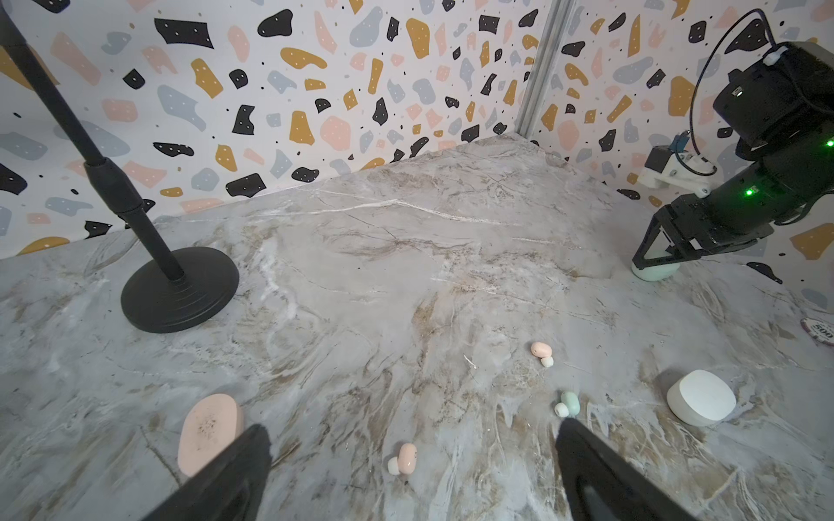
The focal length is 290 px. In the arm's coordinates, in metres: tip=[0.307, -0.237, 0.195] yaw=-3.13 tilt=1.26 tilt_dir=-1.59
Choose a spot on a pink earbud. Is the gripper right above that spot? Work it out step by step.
Pink earbud: at (406, 456)
Spot straight below the gripper: below the image
Gap right in the image ≈ 0.010 m
Gap up in the image ≈ 0.043 m
Image right, in the arm's axes = (cos(yaw), sin(yaw)) = (cos(-3.13), sin(-3.13)) = (-1.000, -0.012)
Image up, in the arm's axes = (-sin(yaw), cos(yaw)) = (0.012, -1.000)
Move = gap right · image right + gap up · image up = 0.010 · (-1.000, -0.012) + 0.043 · (0.012, -1.000) = (-0.009, -0.043) m
Target = tip + move = (0.307, -0.237) + (-0.009, -0.043) = (0.298, -0.280) m
Length of the move = √((-0.009)² + (-0.043)²) = 0.044 m
Lined up (within 0.02 m)? 0.044 ≥ 0.02, so no
